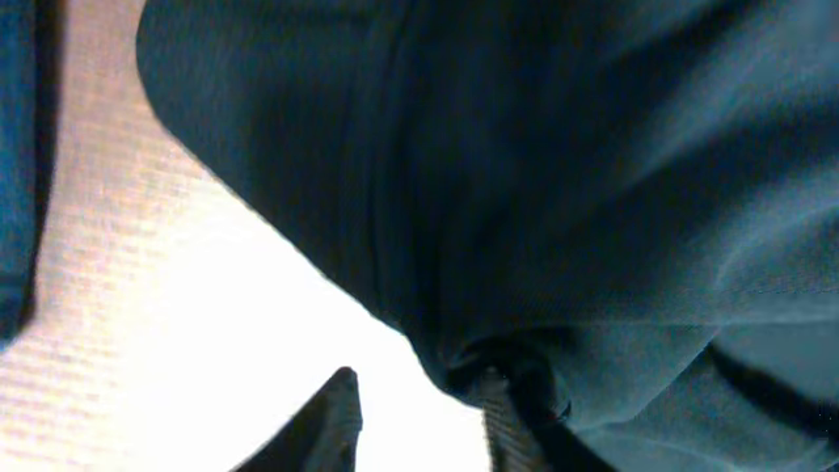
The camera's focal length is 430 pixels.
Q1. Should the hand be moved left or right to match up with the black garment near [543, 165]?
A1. right

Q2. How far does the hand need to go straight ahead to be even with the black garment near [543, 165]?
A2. around 4.5 centimeters

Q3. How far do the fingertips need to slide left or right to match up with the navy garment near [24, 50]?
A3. left 9.2 centimeters

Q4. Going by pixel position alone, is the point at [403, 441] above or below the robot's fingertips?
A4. below

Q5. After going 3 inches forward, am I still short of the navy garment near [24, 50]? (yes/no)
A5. no

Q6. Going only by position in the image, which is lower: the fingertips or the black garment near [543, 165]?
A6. the fingertips

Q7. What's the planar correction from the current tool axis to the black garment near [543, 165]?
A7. right 3.5 centimeters, up 3.8 centimeters

